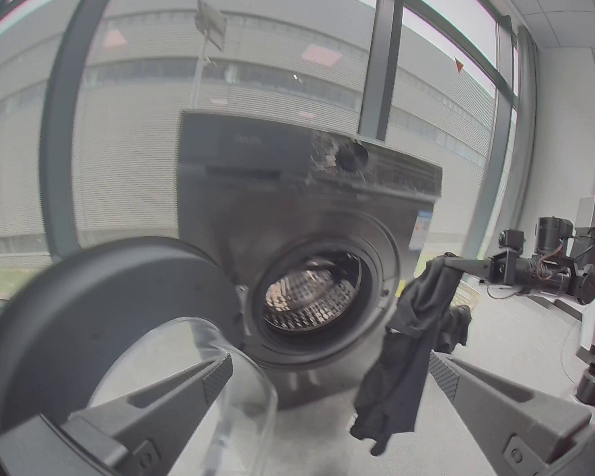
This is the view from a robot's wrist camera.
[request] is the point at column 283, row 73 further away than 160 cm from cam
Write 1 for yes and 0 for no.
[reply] 0
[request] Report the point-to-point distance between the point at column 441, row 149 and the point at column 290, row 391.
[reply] approx. 166.7 cm
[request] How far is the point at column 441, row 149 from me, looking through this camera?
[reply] approx. 122.7 cm
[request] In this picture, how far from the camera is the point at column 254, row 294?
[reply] approx. 41.4 cm
